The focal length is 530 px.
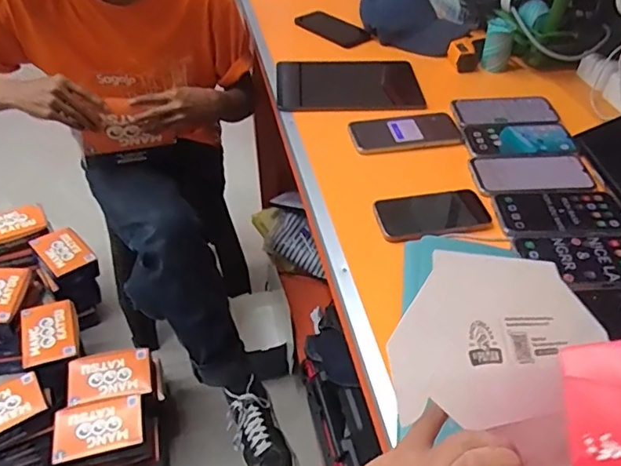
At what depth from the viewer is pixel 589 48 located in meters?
0.918

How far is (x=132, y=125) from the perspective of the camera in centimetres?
102.2

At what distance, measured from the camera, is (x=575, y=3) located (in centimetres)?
94.1

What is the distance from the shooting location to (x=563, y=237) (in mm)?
655

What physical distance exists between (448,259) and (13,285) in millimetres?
1340

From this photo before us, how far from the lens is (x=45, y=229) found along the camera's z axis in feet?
5.140

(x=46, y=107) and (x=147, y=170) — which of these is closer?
(x=46, y=107)

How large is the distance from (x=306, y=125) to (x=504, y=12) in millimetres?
491

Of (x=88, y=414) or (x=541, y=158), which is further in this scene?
(x=88, y=414)

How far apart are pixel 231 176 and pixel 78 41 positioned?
0.568m

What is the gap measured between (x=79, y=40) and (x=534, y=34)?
33.88 inches

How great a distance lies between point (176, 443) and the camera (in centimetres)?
137.0

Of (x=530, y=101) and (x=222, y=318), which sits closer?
(x=530, y=101)

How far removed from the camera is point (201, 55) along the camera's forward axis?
3.668 feet

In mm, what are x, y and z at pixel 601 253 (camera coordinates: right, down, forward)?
(360, 25, 634)

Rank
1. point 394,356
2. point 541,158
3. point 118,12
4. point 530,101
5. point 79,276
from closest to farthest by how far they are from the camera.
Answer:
point 394,356 → point 541,158 → point 530,101 → point 118,12 → point 79,276

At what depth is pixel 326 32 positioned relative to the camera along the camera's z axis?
1.163 metres

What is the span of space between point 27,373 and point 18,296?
0.257 m

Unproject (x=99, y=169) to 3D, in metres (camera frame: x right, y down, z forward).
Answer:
(-0.432, -0.132, 1.113)

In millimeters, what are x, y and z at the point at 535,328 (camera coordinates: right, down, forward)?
(180, 76, 412)

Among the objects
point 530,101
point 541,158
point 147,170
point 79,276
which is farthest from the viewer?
point 79,276

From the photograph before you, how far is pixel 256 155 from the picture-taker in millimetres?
1538

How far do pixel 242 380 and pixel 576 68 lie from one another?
0.899 m
